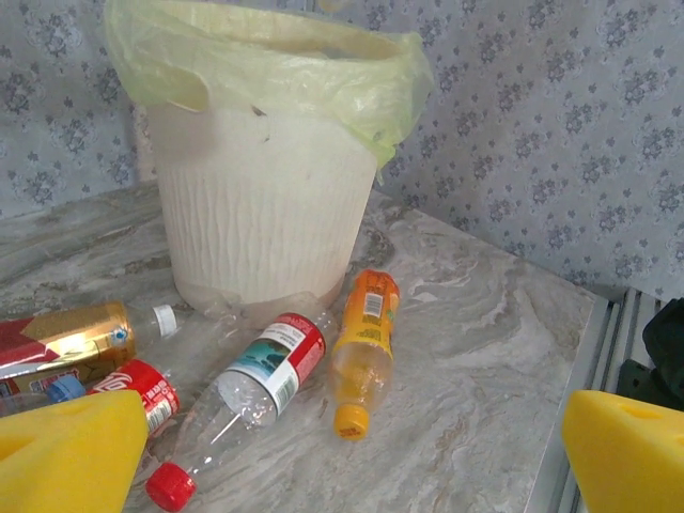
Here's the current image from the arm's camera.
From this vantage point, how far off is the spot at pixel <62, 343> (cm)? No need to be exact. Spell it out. thirty-five centimetres
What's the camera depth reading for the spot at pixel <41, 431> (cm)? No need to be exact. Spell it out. seven centimetres
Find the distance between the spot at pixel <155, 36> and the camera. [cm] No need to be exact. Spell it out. thirty centimetres
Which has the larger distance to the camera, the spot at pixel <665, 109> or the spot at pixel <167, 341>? the spot at pixel <665, 109>
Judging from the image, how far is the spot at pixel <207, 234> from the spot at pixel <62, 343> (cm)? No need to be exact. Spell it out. fifteen centimetres
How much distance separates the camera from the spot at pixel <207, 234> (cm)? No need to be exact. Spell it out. forty-one centimetres
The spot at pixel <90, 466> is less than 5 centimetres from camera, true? no
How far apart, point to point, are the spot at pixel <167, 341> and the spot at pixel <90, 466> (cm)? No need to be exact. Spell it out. forty centimetres
